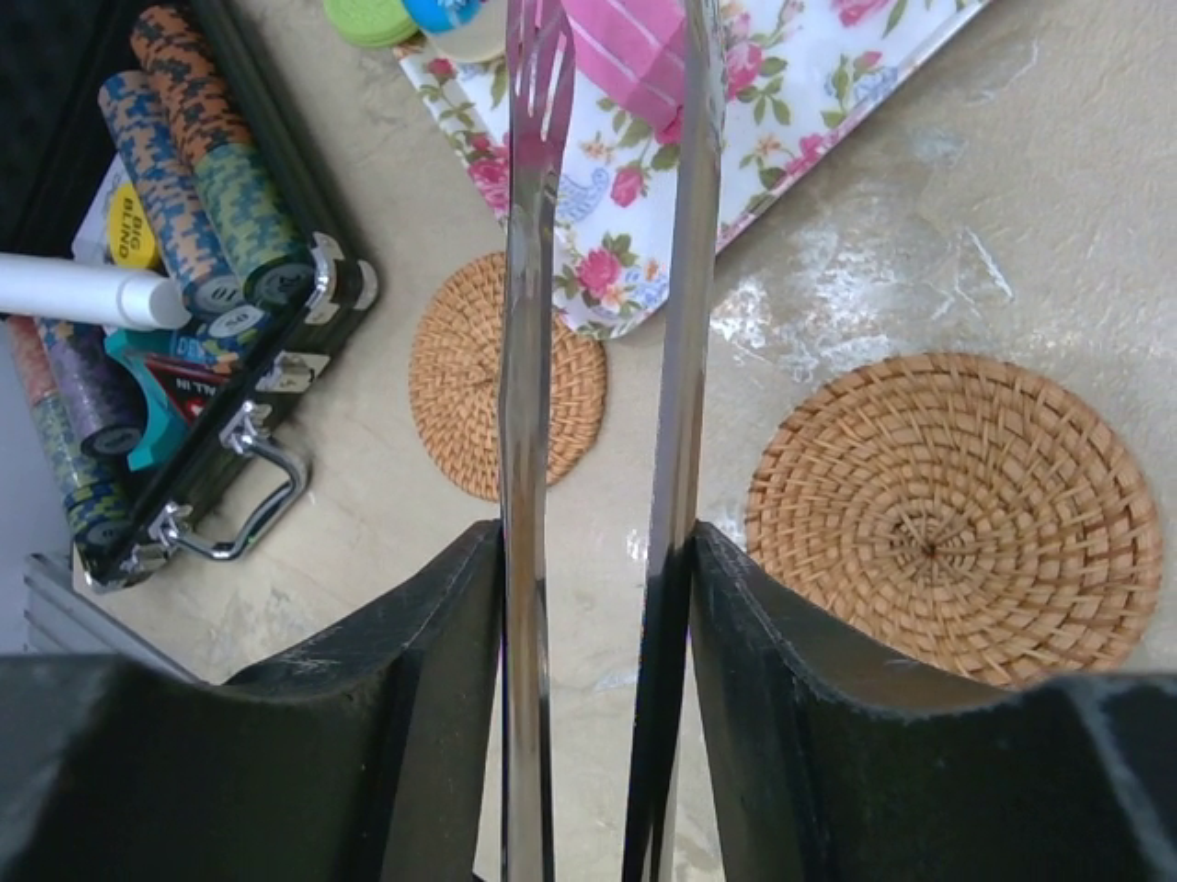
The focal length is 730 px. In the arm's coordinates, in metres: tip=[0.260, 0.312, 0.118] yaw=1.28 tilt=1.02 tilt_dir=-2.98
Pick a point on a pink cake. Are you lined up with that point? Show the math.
Pink cake: at (631, 41)
Where the gripper would land if lowered vertically: (775, 509)
Gap right in the picture ≈ -0.031 m
Gap up in the picture ≈ 0.141 m
Picture right, in the arm's axes = (cos(yaw), sin(yaw)) = (cos(1.28), sin(1.28)) = (0.287, 0.958)
Picture up, in the arm's axes = (-sin(yaw), cos(yaw)) = (-0.958, 0.287)
Move = gap right × picture right + gap up × picture up = -0.031 × (0.287, 0.958) + 0.141 × (-0.958, 0.287) = (-0.144, 0.011) m
New position = tip + move = (0.260, 0.312) + (-0.144, 0.011) = (0.116, 0.323) m
Length of the move = √((-0.144)² + 0.011²) = 0.144 m
Lined up (within 0.02 m)? 0.144 ≥ 0.02, so no
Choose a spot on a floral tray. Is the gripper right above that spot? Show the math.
Floral tray: at (815, 65)
Where the gripper would land if lowered vertically: (775, 509)
Gap right in the picture ≈ 0.016 m
Gap up in the picture ≈ 0.133 m
Picture right, in the arm's axes = (cos(yaw), sin(yaw)) = (cos(1.28), sin(1.28)) = (0.287, 0.958)
Picture up, in the arm's axes = (-sin(yaw), cos(yaw)) = (-0.958, 0.287)
Move = gap right × picture right + gap up × picture up = 0.016 × (0.287, 0.958) + 0.133 × (-0.958, 0.287) = (-0.123, 0.053) m
New position = tip + move = (0.260, 0.312) + (-0.123, 0.053) = (0.137, 0.365) m
Length of the move = √((-0.123)² + 0.053²) = 0.134 m
Lined up (within 0.02 m)? 0.134 ≥ 0.02, so no
